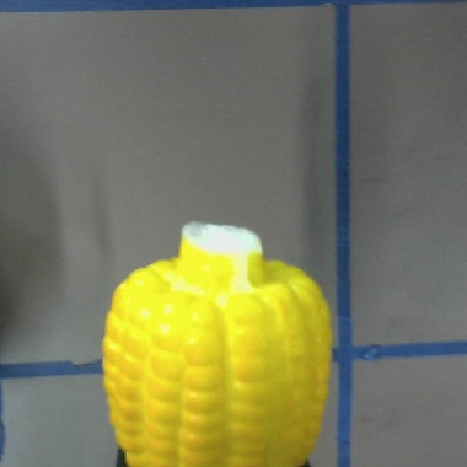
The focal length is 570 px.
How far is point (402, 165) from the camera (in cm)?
38.6
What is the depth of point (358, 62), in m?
0.375
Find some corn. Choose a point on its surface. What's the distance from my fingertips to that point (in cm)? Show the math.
Where the fingertips would meet: at (206, 462), depth ≈ 16.0 cm
Corn: at (218, 342), depth ≈ 10.9 cm
Ahead = object depth - fingertip depth = 10.9 - 16.0 = -5.1 cm
Right of the fingertips ≈ -0.2 cm
Down from the fingertips ≈ -4.1 cm
Distance = √(ahead² + right² + down²) = √((-5.1)² + (-0.2)² + (-4.1)²) = 6.5 cm
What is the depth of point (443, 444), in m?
0.413
